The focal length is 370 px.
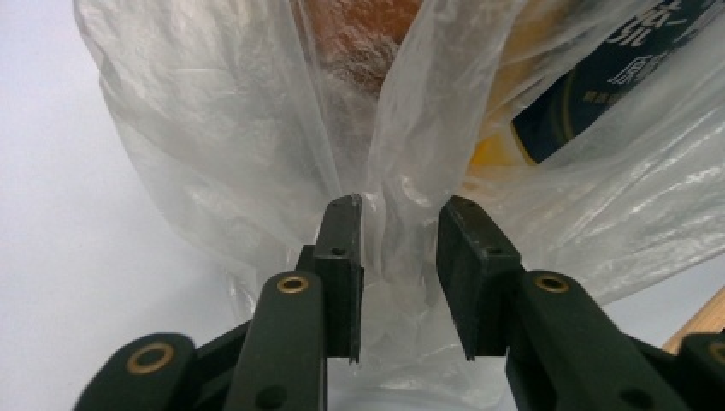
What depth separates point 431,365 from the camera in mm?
104

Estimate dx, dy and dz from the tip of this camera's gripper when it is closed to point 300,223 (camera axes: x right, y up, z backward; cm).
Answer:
(-3.1, 0.0, -1.2)

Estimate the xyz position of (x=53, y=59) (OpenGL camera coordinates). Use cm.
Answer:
(-15.0, 7.1, -18.0)

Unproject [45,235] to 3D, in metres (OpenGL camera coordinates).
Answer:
(-0.113, -0.011, -0.131)

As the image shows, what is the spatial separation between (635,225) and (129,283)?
18.7cm

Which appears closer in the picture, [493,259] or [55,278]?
[493,259]

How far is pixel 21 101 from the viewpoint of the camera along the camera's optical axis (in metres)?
0.16

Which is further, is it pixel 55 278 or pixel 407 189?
pixel 55 278

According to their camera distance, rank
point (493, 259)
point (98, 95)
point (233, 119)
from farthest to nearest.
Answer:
point (98, 95), point (233, 119), point (493, 259)

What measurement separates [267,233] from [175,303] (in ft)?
0.13

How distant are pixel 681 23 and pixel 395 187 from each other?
3.37 inches

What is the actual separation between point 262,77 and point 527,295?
0.13 m

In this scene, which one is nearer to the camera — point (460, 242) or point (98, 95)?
point (460, 242)

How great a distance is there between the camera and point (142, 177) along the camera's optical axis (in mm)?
137

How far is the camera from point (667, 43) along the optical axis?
10.2cm

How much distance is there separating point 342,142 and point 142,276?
3.31 inches

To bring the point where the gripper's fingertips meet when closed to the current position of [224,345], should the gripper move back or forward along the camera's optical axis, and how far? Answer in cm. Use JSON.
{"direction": "back", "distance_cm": 5.0}

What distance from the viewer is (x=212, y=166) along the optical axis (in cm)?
13.8

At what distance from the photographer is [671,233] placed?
0.14 metres

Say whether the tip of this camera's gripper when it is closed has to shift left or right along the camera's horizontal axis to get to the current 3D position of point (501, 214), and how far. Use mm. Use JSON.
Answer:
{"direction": "right", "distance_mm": 41}

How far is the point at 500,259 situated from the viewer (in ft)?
0.23

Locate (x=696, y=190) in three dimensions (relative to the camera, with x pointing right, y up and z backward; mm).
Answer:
(140, 6, -154)

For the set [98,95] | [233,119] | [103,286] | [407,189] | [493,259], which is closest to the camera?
[493,259]

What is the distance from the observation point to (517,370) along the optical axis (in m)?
0.07

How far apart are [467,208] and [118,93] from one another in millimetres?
156

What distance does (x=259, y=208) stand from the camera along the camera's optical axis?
0.416ft

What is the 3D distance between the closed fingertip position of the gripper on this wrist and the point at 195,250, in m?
0.06
